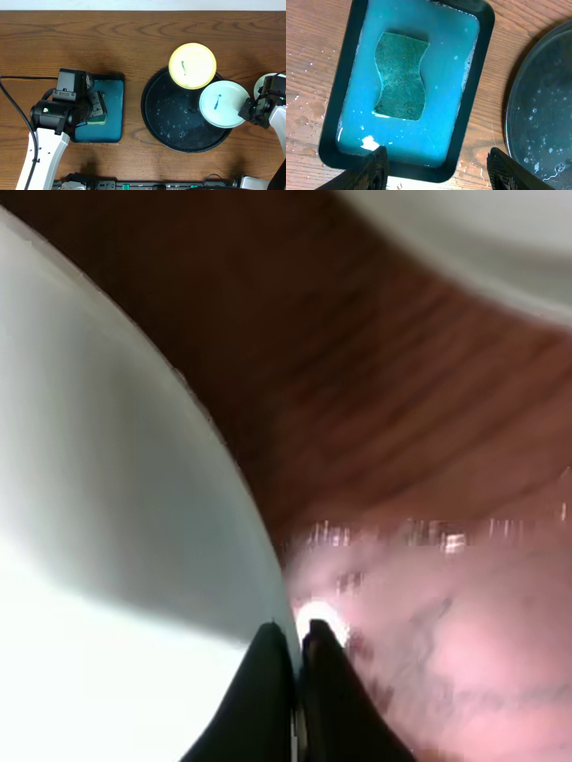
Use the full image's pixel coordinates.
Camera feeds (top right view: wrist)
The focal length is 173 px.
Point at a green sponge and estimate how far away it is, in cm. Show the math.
Location: (401, 76)
Edges: (396, 118), (403, 35)
Span in the image = sqrt((403 - 396)^2 + (118 - 35)^2) = 83 px
Real span ≈ 11.4 cm
Distance from the camera = focal length * real span / span in the image = 173 * 11.4 / 83 = 23.8 cm
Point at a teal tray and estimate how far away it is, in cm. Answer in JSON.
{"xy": [450, 121], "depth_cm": 28.2}
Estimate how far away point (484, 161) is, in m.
0.30
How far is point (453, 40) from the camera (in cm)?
27.2
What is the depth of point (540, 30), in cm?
30.4
